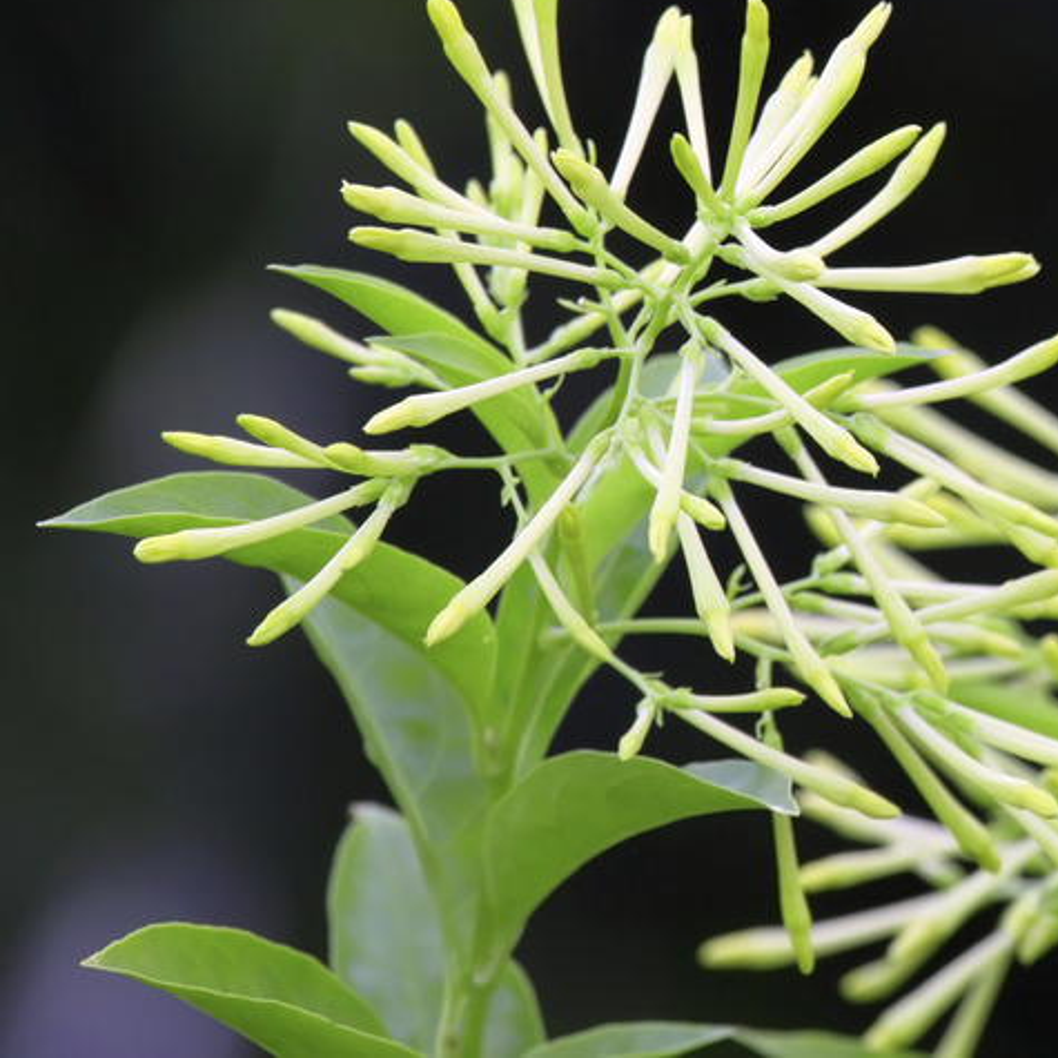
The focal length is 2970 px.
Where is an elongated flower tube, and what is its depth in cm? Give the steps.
Position in the image: (252, 529)
Endpoints: (134, 555), (386, 486)
Apparent size = √((386 - 134)² + (555 - 486)²) = 261 px
Actual size ≈ 2.0 cm
Distance = focal length · actual size / apparent size = 2970 · 2.0 / 261 = 22.8 cm
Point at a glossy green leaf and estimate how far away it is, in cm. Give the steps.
Position in the image: (304, 555)
Endpoints: (108, 493), (491, 644)
Apparent size = √((491 - 108)² + (644 - 493)²) = 412 px
Actual size ≈ 3.5 cm
Distance = focal length · actual size / apparent size = 2970 · 3.5 / 412 = 25.2 cm
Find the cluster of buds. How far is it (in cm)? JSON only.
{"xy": [700, 428], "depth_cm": 25.0}
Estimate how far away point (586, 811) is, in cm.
25.4
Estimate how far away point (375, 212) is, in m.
0.231
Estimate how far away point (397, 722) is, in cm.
28.0
